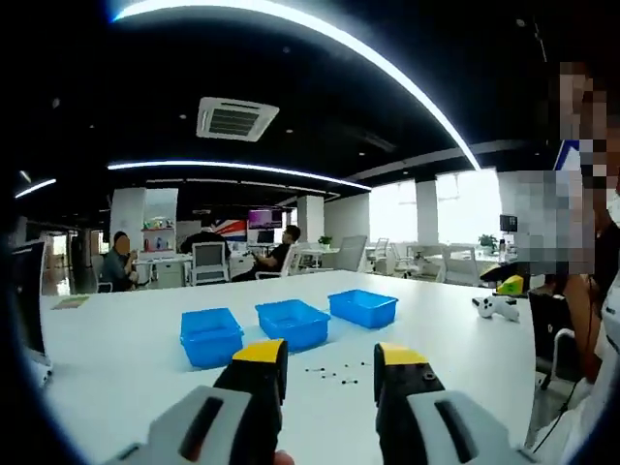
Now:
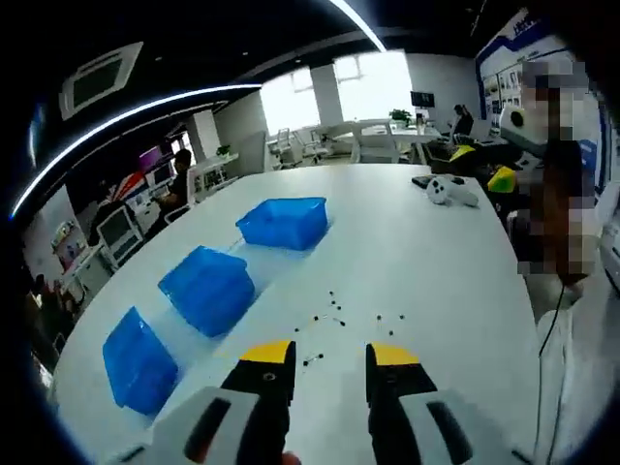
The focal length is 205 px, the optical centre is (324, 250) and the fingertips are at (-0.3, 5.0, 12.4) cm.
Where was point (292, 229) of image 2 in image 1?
[367, 312]
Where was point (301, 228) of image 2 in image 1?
[374, 314]
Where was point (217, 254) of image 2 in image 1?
[309, 307]
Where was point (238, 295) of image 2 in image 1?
[314, 337]
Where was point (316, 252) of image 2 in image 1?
[379, 332]
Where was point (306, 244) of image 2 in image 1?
[374, 325]
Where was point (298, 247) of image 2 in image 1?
[367, 325]
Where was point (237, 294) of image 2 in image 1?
[314, 335]
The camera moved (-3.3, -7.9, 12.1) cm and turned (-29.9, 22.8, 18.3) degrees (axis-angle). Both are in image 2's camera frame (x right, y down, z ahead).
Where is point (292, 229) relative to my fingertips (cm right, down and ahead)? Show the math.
In image 1: (367, 312)
Lens distortion: too large to triangulate
Depth ≈ 34.9 cm
Right of the camera ≈ -5.7 cm
Down from the camera ≈ -3.7 cm
Offset = (right, down, depth) - fingertips = (-5.7, -3.7, 34.9) - (-0.3, 5.0, 12.4) = (-5.4, -8.7, 22.5) cm
Between the fingers? no
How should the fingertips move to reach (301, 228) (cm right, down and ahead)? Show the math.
In image 1: (374, 314)
Lens distortion: too large to triangulate
Depth ≈ 35.3 cm
Right of the camera = (x - centre x) · depth / focal length = (301 - 324) · 35.3 / 205 = -4.0 cm
Down from the camera = (y - centre y) · depth / focal length = (228 - 250) · 35.3 / 205 = -3.8 cm
Offset = (right, down, depth) - fingertips = (-4.0, -3.8, 35.3) - (-0.3, 5.0, 12.4) = (-3.7, -8.8, 22.9) cm
Between the fingers? no
